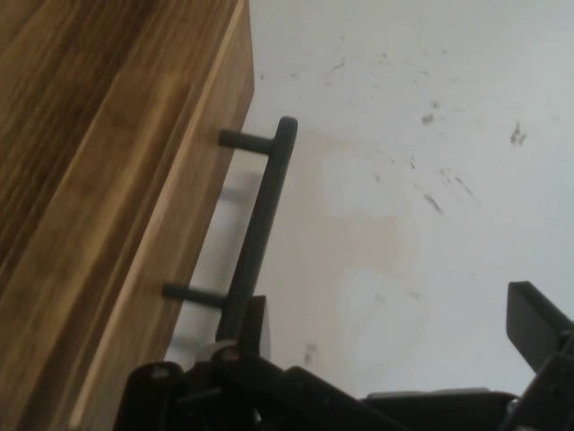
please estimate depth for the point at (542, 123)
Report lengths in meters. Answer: 0.510
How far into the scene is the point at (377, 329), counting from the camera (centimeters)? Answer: 40.5
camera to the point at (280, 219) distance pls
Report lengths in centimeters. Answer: 45.2
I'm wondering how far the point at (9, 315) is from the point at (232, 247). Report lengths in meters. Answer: 0.196
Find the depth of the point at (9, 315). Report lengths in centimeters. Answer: 26.5
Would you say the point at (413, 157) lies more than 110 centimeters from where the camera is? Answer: no
